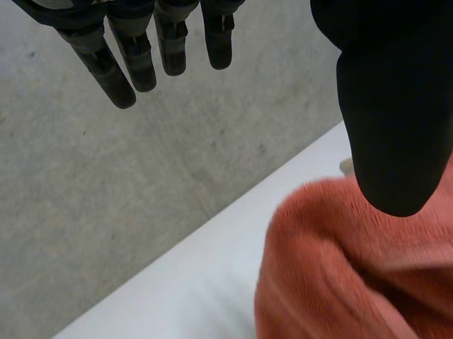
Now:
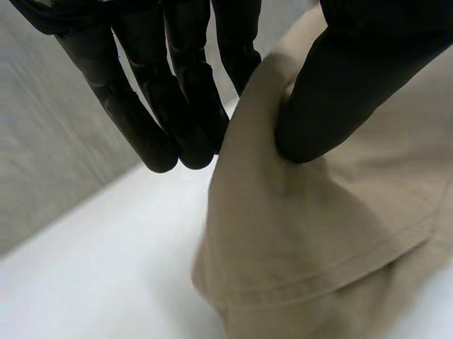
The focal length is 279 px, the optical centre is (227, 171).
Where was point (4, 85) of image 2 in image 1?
[138, 131]
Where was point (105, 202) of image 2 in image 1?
[214, 231]
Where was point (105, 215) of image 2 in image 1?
[218, 243]
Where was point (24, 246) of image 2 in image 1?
[145, 270]
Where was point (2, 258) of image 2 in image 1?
[128, 281]
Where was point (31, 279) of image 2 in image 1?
[161, 299]
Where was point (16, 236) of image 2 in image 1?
[138, 262]
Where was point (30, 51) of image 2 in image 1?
[157, 102]
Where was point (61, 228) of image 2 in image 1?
[177, 255]
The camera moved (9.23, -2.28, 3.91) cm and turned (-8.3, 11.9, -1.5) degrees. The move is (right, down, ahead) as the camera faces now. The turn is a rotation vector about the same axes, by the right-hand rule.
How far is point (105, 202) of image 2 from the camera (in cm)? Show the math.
Same point in image 1: (214, 231)
Lens distortion: small
Corrected for the turn = (214, 231) rotated by (8.3, -11.9, 1.5) degrees = (154, 190)
Disparity in x = 154 - 105 = 49 px
Pixels from centre = 154 - 227 = -73 px
Depth = (focal length * move right - pixels from centre * move ahead) / disparity = (279 * 9.23 - (-73) * 3.91) / 49 = (2575.17 - (-285.43)) / 49 = 2860.6 / 49 = 58.4 cm
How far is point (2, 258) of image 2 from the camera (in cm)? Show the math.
Same point in image 1: (128, 281)
Lens distortion: small
Corrected for the turn = (128, 281) rotated by (8.3, -11.9, 1.5) degrees = (61, 242)
Disparity in x = 61 - 2 = 59 px
Pixels from centre = 61 - 227 = -166 px
Depth = (focal length * move right - pixels from centre * move ahead) / disparity = (279 * 9.23 - (-166) * 3.91) / 59 = (2575.17 - (-649.06)) / 59 = 3224.23 / 59 = 54.6 cm
